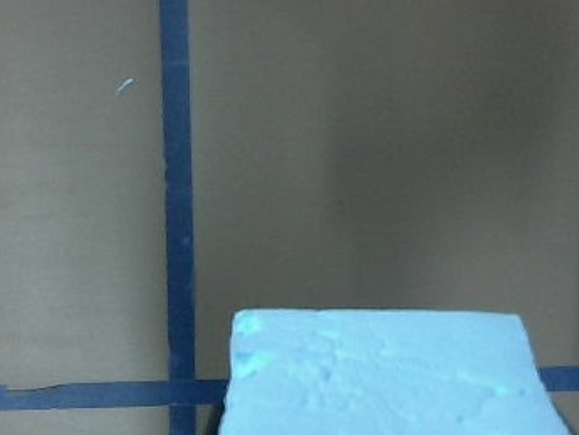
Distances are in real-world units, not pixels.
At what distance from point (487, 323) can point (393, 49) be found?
0.139m

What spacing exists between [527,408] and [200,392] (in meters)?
0.183

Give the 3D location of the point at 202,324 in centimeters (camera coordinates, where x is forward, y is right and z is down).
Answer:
(29.1, -3.2, 3.9)

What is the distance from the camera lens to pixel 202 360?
0.962 ft

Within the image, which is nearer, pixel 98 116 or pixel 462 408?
pixel 462 408

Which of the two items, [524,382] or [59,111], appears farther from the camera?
[59,111]

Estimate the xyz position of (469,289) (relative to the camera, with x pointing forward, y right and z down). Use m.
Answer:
(0.289, 0.067, 0.027)

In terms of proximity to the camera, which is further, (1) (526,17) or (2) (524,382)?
(1) (526,17)

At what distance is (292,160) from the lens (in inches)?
10.98

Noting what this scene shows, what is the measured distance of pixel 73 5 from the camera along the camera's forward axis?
26.8cm

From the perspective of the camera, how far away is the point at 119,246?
28.5 cm

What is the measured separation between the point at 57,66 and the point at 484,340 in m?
0.185

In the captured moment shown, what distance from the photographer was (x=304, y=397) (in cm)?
13.4

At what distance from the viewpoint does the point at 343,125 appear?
276mm

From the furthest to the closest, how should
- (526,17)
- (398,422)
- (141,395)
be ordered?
1. (141,395)
2. (526,17)
3. (398,422)

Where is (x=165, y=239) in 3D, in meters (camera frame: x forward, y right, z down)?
(0.284, -0.045, 0.008)

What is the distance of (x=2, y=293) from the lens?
288 millimetres

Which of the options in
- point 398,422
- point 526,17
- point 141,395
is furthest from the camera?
point 141,395

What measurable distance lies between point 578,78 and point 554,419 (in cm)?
17.7

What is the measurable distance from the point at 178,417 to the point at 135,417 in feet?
0.053

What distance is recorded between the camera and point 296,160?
0.279 m

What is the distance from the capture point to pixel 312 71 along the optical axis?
10.73 inches

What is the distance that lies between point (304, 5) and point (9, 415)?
0.606 feet
